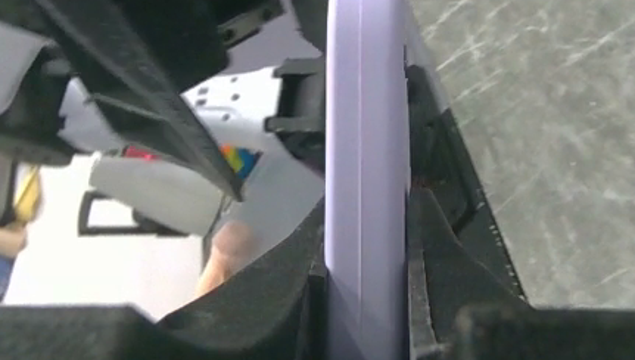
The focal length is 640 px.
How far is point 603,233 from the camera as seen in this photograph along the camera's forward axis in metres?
0.392

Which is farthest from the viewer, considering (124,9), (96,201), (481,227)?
(96,201)

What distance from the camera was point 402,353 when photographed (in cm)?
9.6

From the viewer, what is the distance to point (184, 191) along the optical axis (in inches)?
43.00

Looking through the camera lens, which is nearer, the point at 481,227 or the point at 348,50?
the point at 348,50

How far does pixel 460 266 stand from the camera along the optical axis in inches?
3.66

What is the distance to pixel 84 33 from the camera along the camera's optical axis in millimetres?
226

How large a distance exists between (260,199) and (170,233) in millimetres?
1128

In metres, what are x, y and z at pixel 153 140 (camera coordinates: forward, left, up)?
(0.270, 0.065, 0.016)

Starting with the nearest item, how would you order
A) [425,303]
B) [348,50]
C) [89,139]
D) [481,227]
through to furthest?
[425,303]
[348,50]
[481,227]
[89,139]

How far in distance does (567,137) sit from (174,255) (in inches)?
108.30

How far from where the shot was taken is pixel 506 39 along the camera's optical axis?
0.529 metres

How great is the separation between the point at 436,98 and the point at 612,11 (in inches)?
8.03

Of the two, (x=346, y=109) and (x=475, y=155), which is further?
(x=475, y=155)

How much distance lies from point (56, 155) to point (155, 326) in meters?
0.569

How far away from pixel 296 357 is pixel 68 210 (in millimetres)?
3113

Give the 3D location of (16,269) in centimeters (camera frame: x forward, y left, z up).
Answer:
(280.1, 119.2, -34.8)

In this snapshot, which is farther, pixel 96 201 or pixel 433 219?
pixel 96 201

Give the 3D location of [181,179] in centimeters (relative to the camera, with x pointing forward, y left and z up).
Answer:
(109.2, 21.7, 0.4)

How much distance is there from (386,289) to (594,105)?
0.379 m

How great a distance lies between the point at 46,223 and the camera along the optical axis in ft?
9.669

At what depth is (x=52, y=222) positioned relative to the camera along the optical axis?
9.690ft

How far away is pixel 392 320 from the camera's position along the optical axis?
0.096m
